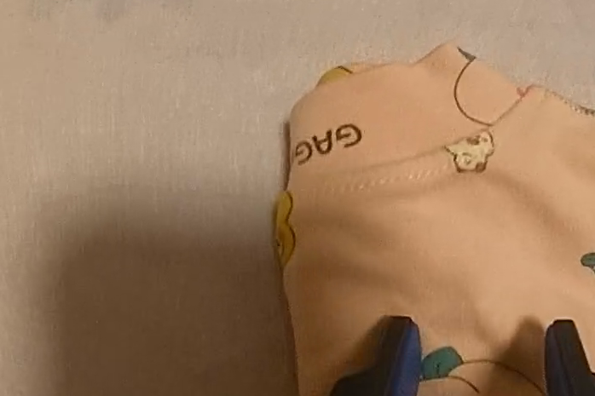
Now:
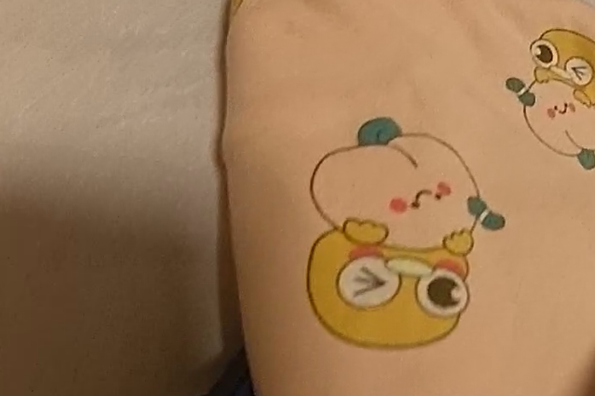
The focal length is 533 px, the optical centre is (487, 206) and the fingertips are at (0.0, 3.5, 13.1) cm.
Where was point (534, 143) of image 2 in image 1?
out of view
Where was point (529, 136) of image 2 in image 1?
out of view
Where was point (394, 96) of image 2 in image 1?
[455, 321]
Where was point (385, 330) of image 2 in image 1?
out of view
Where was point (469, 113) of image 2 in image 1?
[538, 311]
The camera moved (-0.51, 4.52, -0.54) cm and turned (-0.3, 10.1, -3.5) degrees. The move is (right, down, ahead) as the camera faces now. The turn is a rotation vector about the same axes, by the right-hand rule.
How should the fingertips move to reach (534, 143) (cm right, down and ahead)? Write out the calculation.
In image 1: out of view, so can't triangulate
Depth ≈ 13.7 cm
Right of the camera = (x − centre x) × depth ÷ focal length = (534 − 487) × 13.7 ÷ 533 = 1.2 cm
Down from the camera = (y − centre y) × depth ÷ focal length = (143 − 206) × 13.7 ÷ 533 = -1.6 cm
Offset = (right, down, depth) − fingertips = (1.2, -1.6, 13.7) − (0.0, 3.5, 13.1) = (1.2, -5.1, 0.6) cm
If I closed now, would that point be between the fingertips? no
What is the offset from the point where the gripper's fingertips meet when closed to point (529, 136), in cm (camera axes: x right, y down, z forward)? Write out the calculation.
In image 1: out of view, so can't triangulate
Depth ≈ 13.7 cm
Right of the camera = (x − centre x) × depth ÷ focal length = (529 − 487) × 13.7 ÷ 533 = 1.1 cm
Down from the camera = (y − centre y) × depth ÷ focal length = (136 − 206) × 13.7 ÷ 533 = -1.8 cm
Offset = (right, down, depth) − fingertips = (1.1, -1.8, 13.7) − (0.0, 3.5, 13.1) = (1.1, -5.3, 0.6) cm
If I closed now, would that point be between the fingertips? no
